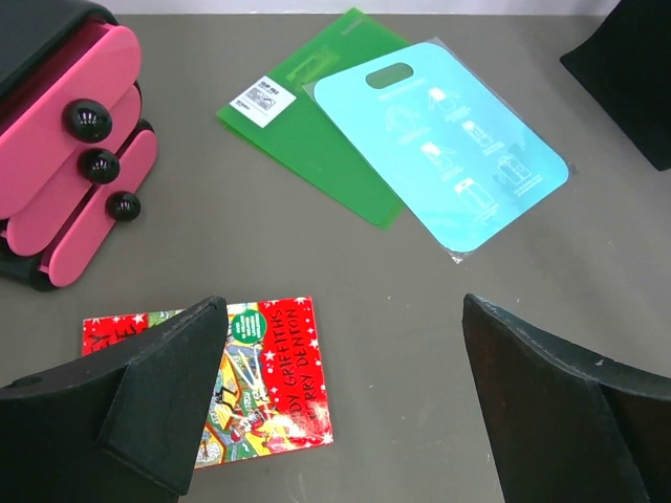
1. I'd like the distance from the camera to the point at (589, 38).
roughly 675 mm
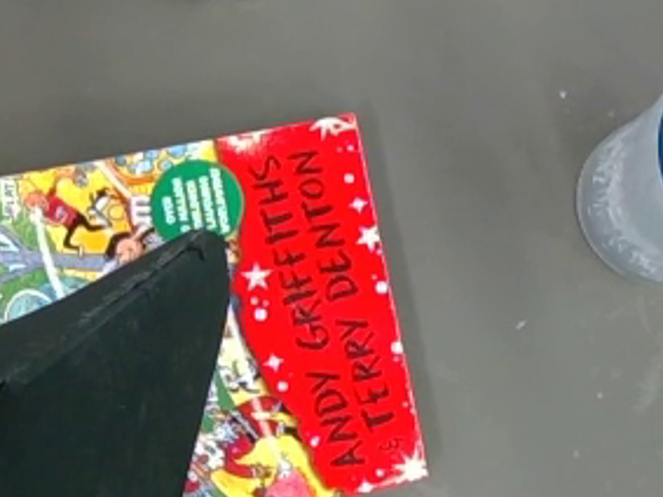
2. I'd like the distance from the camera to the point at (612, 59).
roughly 357 mm
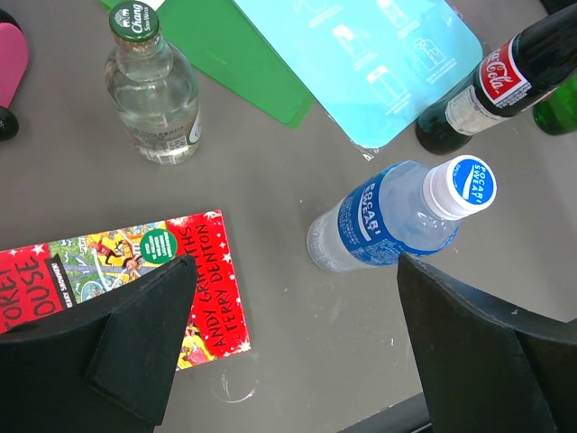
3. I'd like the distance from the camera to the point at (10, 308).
roughly 280 mm
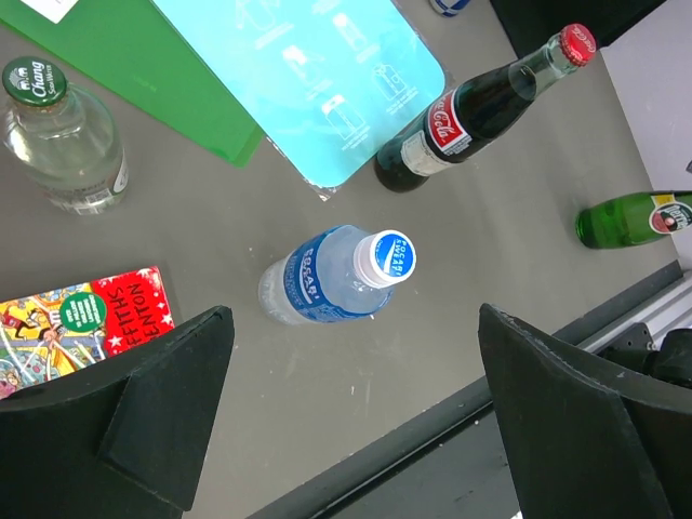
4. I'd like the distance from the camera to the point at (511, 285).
roughly 534 mm
